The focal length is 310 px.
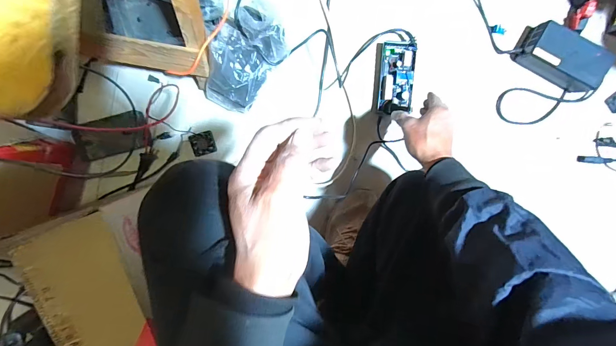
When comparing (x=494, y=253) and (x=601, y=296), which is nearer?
(x=601, y=296)

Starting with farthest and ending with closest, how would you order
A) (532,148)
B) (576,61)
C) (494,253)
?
(532,148), (576,61), (494,253)

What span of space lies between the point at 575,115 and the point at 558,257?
1.978ft

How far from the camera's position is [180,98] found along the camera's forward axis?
67.7 centimetres

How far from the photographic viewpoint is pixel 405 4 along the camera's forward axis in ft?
2.177

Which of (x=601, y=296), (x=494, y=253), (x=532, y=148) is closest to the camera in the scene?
(x=601, y=296)

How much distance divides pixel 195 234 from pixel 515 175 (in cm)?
75.9

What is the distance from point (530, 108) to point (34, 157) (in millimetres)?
1029

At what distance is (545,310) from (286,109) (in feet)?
1.868

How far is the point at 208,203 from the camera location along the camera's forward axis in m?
0.284

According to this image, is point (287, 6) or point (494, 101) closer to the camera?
point (287, 6)

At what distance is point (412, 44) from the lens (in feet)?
2.090

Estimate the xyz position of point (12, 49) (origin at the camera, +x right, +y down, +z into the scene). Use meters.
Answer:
(-0.137, -0.057, 0.145)

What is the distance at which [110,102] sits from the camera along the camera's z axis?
27.14 inches

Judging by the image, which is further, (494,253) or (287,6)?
(287,6)

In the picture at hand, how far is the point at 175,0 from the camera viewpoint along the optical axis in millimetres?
475

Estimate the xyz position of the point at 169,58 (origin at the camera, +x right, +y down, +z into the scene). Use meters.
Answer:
(-0.259, -0.214, 0.581)

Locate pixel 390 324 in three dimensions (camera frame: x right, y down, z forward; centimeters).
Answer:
(11.0, 20.1, 41.0)

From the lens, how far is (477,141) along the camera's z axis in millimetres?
735

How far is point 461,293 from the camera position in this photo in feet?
1.025

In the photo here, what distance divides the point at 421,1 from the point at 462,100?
0.241 meters

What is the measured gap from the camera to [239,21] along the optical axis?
22.43 inches

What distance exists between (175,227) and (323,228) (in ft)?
1.512
